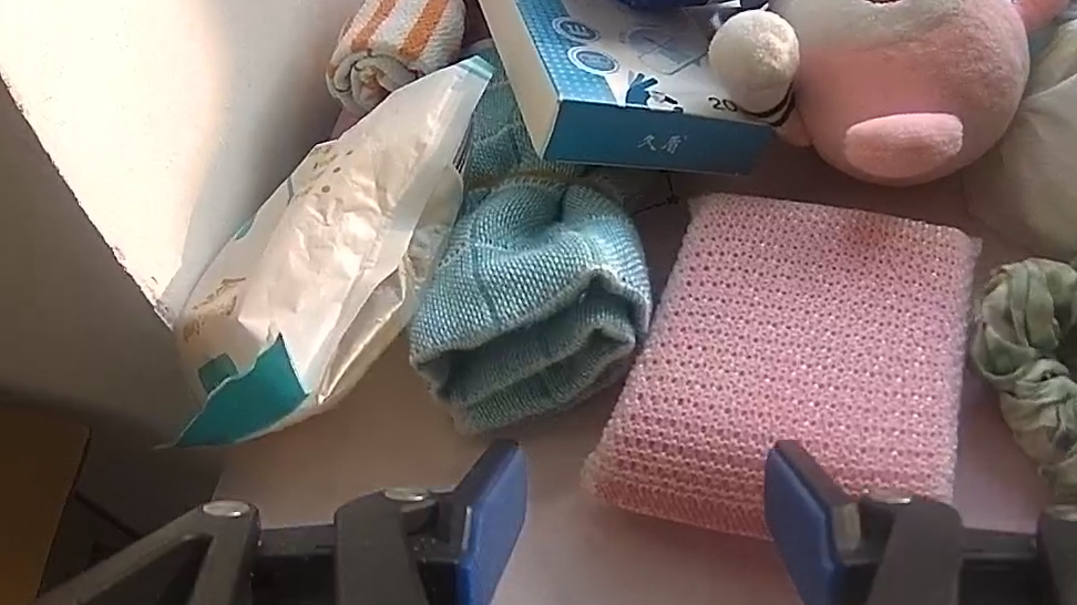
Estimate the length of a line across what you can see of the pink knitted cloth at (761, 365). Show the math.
Physical size ≈ 7.4 cm
Opposite edges: (644, 348), (959, 396)
Apparent size = √((959 − 644)² + (396 − 348)²) = 319 px
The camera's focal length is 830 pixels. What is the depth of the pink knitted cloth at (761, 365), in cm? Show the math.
Distance = focal length × physical size / apparent size = 830 × 7.4 / 319 = 19.3 cm
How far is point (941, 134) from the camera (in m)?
0.206
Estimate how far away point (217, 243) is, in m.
0.234
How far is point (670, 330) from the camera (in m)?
0.195
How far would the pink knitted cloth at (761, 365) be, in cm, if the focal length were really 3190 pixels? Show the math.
Distance = focal length × physical size / apparent size = 3190 × 7.4 / 319 = 74.0 cm
